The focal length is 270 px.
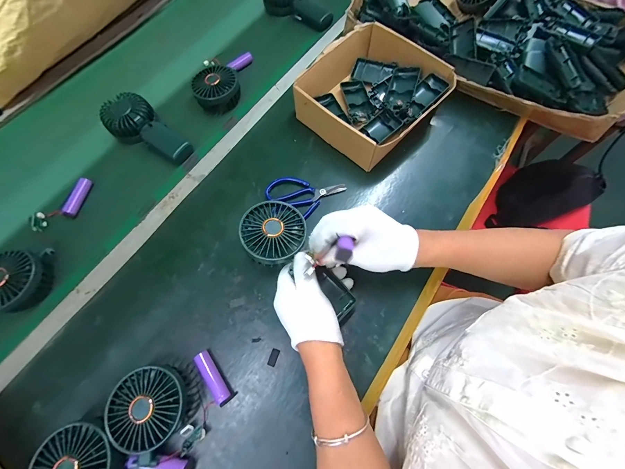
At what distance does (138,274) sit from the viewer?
40.9cm

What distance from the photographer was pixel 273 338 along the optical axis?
0.377 meters

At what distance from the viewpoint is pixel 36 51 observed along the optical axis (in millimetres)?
542

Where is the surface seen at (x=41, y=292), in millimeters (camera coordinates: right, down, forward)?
(-405, 87, 409)

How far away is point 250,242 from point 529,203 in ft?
2.322

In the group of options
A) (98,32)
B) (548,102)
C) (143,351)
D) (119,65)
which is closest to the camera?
(143,351)

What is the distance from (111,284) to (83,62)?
0.565m

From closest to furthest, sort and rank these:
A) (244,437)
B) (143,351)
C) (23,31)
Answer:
(244,437)
(143,351)
(23,31)

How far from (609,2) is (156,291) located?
97.2 centimetres

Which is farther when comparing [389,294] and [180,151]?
[180,151]

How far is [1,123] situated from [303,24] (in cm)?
66.0

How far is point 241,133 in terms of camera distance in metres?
0.496

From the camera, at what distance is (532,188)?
2.240ft

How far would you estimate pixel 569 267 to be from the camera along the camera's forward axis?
0.299m

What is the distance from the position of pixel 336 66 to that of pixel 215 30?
0.519 meters

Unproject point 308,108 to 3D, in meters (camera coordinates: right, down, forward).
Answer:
(-0.006, -0.204, 0.444)

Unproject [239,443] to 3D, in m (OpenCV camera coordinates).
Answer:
(-0.089, 0.256, 0.336)

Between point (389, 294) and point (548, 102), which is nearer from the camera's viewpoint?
point (389, 294)

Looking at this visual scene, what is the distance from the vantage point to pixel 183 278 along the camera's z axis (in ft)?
1.349

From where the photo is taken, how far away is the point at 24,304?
397mm

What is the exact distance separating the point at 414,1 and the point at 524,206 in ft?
1.781

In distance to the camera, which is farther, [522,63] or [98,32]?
[98,32]

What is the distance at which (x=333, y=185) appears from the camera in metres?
0.457
